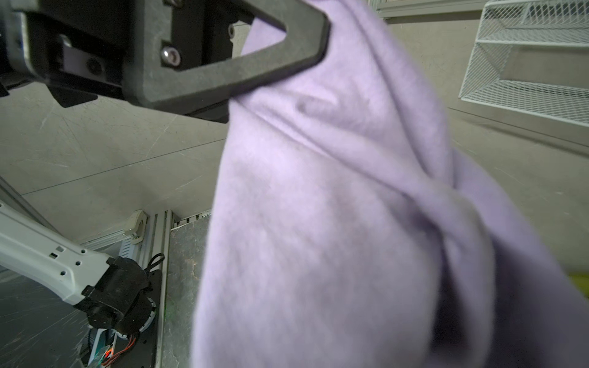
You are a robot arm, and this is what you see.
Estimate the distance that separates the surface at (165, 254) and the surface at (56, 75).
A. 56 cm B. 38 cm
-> A
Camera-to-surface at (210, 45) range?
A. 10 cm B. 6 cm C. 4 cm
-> A
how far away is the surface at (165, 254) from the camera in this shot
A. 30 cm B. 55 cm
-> B
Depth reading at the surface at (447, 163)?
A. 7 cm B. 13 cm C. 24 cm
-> A
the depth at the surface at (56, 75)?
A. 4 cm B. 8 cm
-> B
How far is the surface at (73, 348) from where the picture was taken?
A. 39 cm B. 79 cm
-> A
